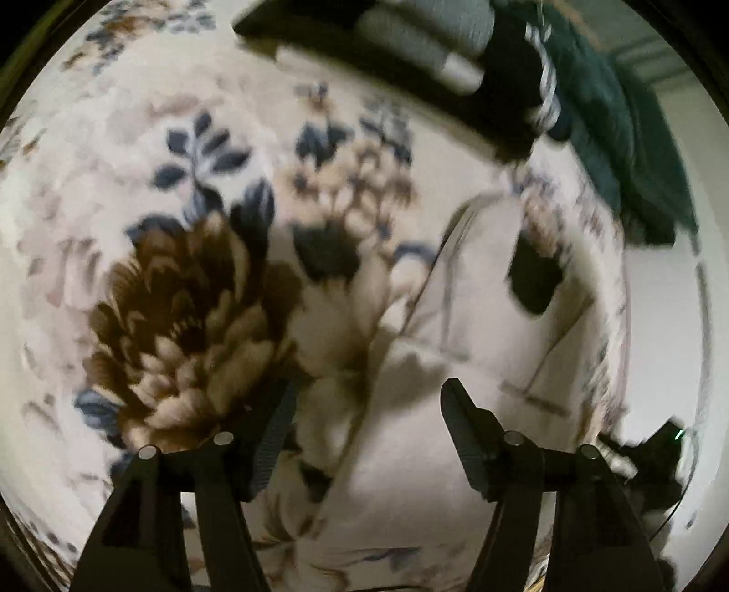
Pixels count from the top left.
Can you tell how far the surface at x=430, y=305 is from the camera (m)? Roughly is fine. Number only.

0.20

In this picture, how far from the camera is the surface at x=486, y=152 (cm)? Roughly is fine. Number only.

24

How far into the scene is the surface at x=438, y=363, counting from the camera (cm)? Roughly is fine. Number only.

19

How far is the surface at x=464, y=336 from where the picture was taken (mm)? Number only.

208

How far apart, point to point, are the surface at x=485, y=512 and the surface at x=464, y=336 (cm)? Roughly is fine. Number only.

20

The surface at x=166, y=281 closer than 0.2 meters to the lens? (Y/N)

Y

